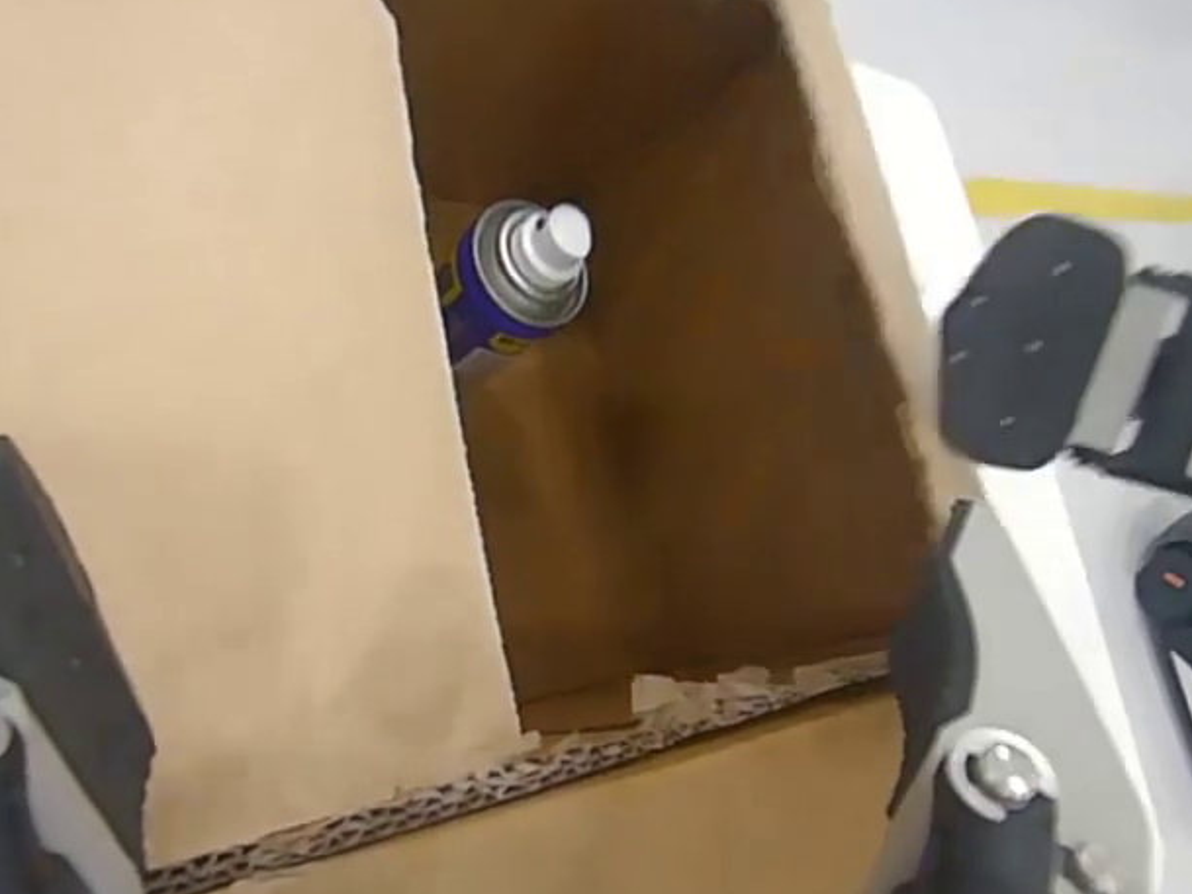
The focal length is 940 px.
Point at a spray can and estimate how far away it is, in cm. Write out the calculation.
Location: (525, 272)
Edges: (511, 349), (523, 199)
Apparent size = √((523 − 511)² + (349 − 199)²) = 150 px
Physical size ≈ 6.0 cm
Distance from the camera = focal length × physical size / apparent size = 940 × 6.0 / 150 = 37.6 cm
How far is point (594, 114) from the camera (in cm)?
37.2
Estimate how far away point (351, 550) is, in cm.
18.7
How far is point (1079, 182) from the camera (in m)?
2.416
